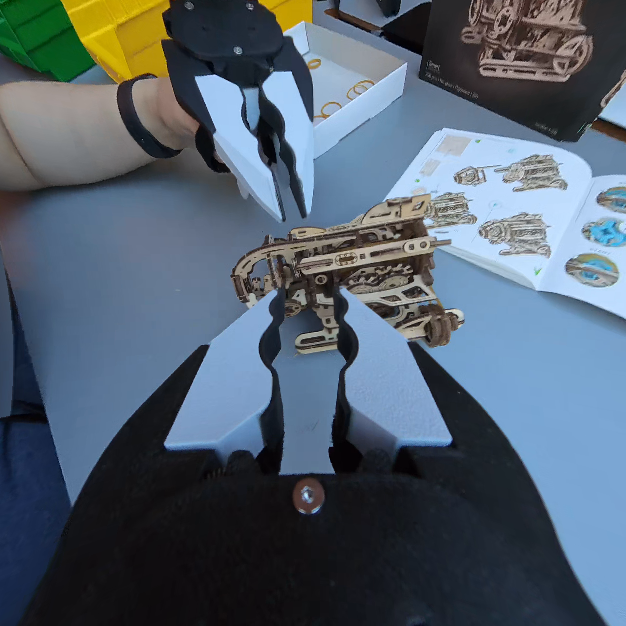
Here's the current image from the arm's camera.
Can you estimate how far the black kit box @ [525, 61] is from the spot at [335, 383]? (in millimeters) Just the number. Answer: 351
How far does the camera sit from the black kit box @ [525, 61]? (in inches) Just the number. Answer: 9.8
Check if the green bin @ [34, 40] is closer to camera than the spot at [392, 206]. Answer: Nope
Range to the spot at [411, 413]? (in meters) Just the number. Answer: 0.070
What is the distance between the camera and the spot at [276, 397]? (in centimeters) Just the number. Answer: 7.6
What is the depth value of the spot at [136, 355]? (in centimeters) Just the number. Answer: 23.7
